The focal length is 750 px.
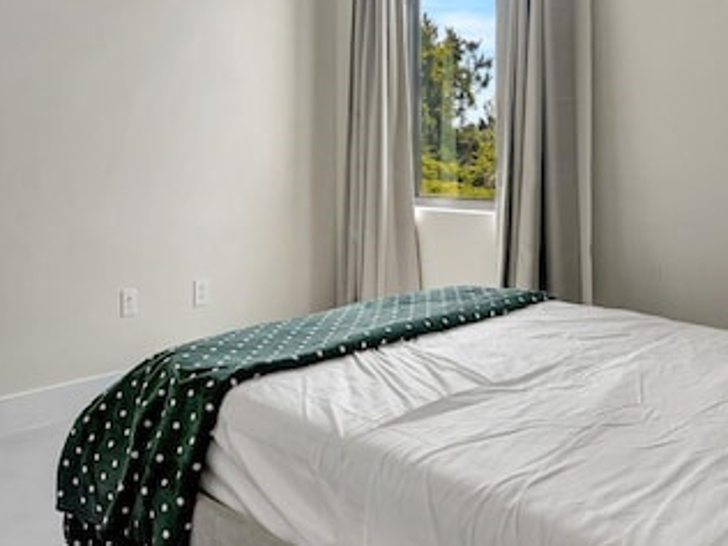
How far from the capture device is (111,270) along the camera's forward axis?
317cm

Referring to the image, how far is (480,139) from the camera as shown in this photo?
11.9 feet

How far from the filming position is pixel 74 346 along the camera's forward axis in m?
3.08

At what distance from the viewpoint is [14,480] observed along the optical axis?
2493 mm

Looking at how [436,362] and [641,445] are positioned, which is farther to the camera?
[436,362]

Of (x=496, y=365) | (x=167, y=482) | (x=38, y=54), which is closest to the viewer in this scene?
(x=167, y=482)

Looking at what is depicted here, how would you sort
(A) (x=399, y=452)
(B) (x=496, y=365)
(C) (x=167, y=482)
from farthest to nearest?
(B) (x=496, y=365) > (C) (x=167, y=482) > (A) (x=399, y=452)

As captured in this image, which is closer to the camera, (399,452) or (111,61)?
(399,452)

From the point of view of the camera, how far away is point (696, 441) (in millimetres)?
1444

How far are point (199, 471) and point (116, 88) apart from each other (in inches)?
81.4

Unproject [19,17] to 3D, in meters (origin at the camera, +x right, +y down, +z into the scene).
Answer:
(-1.35, -1.00, 2.71)

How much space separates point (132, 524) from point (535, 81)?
7.66 feet

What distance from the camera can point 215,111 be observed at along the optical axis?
11.5 ft

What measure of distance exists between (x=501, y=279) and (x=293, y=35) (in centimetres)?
168

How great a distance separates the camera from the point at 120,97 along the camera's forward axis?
3093 mm

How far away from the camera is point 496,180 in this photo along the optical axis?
11.0ft

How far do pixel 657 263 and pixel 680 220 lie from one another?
190 mm

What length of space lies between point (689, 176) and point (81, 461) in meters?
2.35

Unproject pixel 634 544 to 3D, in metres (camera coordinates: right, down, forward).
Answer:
(0.35, 0.35, 1.07)

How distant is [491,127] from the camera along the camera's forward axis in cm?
357

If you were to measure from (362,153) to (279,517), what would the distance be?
270 centimetres

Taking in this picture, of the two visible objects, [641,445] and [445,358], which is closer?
[641,445]

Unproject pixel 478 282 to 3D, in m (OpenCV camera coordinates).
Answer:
(0.52, 0.03, 3.61)
